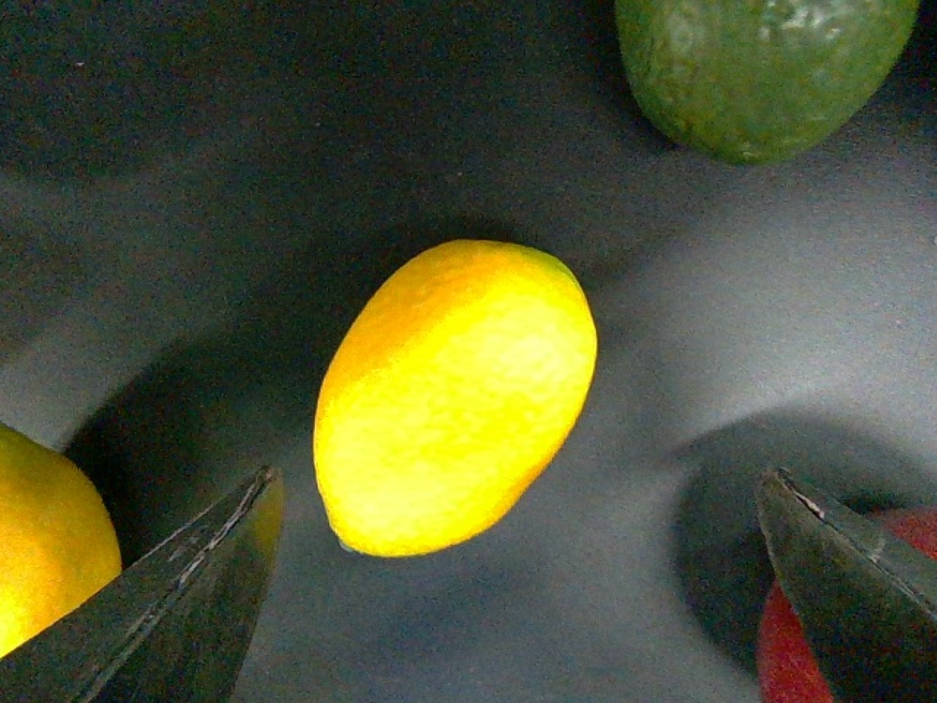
Q1. fingers to the green fruit at column 763, row 66 how far
In cm, please. Round it. Just the number.
A1. 9

